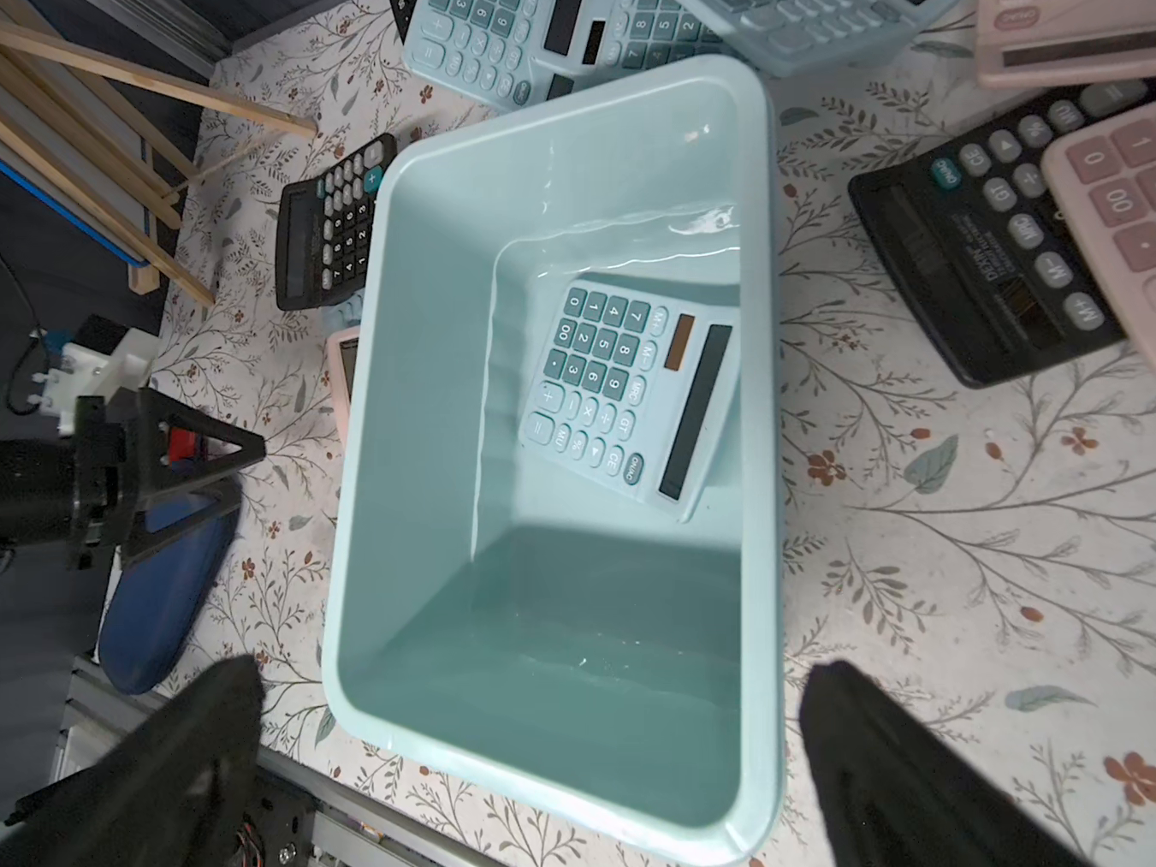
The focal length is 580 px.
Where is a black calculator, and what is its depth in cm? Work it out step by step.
Position in the image: (958, 213)
Edge pixels: (1006, 112), (1109, 343)
Size in pixels = √((1109 − 1006)² + (343 − 112)²) = 253 px
Real size ≈ 12.3 cm
Depth = focal length × real size ÷ size in pixels = 580 × 12.3 ÷ 253 = 28.2 cm
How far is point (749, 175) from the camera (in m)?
0.234
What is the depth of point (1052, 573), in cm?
27.4
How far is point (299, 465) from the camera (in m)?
0.543
